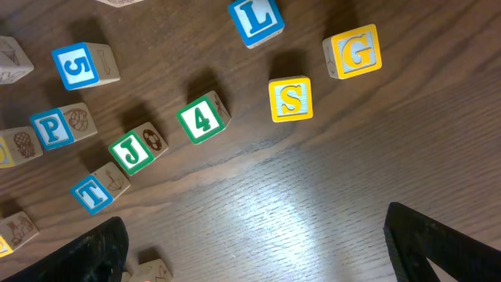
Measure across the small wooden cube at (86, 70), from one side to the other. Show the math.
Actual span ≈ 3.1 cm
Edges: (80, 43), (91, 86)
Span in pixels = √((91 - 80)² + (86 - 43)²) = 44 px
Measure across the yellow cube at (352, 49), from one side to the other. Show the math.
Actual span ≈ 3.0 cm
Edges: (347, 31), (359, 74)
Span in pixels = √((359 - 347)² + (74 - 31)²) = 45 px
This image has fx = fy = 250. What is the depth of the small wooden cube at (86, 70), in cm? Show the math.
Depth = focal length × actual span / span in pixels = 250 × 3.1 / 44 = 17.6 cm
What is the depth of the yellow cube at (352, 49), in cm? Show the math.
Depth = focal length × actual span / span in pixels = 250 × 3.0 / 45 = 16.7 cm
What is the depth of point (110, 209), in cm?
26.1
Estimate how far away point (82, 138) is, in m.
0.217
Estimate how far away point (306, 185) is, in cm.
23.6
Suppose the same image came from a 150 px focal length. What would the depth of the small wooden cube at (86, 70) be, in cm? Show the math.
Depth = focal length × actual span / span in pixels = 150 × 3.1 / 44 = 10.6 cm
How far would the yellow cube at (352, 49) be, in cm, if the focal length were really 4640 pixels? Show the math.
Depth = focal length × actual span / span in pixels = 4640 × 3.0 / 45 = 309.3 cm
